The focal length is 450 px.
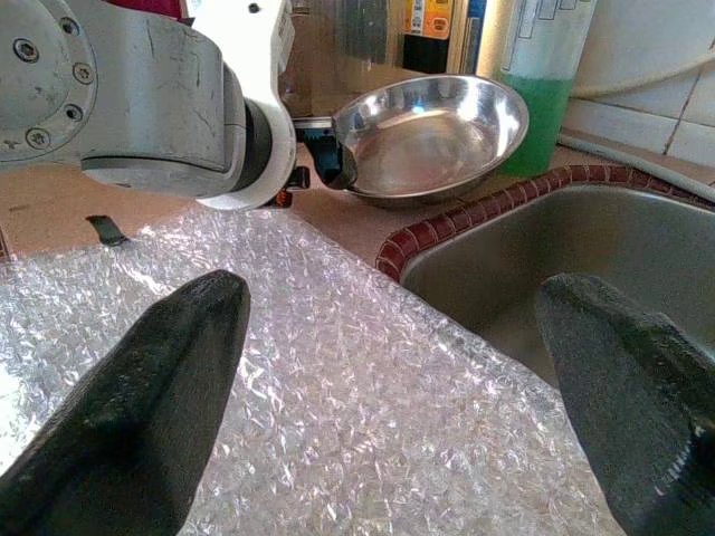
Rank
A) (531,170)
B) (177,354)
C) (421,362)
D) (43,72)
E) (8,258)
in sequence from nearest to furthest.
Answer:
1. (177,354)
2. (43,72)
3. (421,362)
4. (8,258)
5. (531,170)

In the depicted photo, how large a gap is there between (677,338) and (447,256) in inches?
10.03

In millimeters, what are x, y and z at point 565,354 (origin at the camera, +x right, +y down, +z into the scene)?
(42, 18, 89)

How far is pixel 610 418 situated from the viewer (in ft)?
0.244

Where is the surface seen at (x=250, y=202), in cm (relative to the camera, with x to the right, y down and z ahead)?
(-5.2, -3.0, 22.1)

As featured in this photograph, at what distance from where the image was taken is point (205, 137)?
159mm

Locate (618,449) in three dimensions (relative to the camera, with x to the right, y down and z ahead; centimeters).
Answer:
(4.2, 3.0, 7.2)

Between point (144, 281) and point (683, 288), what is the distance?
17.00 inches

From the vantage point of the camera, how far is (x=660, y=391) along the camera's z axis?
0.206 ft

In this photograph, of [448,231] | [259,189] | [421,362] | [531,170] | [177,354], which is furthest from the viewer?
[531,170]

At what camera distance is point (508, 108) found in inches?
12.95

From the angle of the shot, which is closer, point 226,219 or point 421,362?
point 421,362

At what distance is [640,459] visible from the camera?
6.7cm

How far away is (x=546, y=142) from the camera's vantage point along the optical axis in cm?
37.7

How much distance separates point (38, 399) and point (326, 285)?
12.0 centimetres

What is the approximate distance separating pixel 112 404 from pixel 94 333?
0.150 meters

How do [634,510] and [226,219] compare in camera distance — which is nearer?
[634,510]

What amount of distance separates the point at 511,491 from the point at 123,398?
114 mm

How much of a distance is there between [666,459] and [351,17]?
46.6cm

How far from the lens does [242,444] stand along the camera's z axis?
0.142 m

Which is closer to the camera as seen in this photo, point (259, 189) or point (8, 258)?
point (259, 189)

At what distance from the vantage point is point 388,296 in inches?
8.20

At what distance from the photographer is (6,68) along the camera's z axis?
114 millimetres
